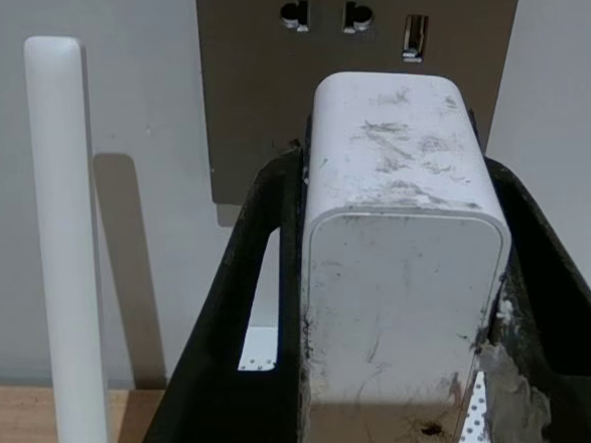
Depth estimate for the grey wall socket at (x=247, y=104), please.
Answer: approximately 18.8 cm
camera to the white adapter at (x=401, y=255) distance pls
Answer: approximately 9.5 cm
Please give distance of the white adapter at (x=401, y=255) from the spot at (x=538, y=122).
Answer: approximately 12.6 cm
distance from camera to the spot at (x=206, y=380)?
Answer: approximately 8.2 cm
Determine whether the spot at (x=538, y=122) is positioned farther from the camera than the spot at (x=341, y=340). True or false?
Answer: true
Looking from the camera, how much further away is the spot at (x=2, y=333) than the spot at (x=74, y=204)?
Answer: approximately 9.8 cm
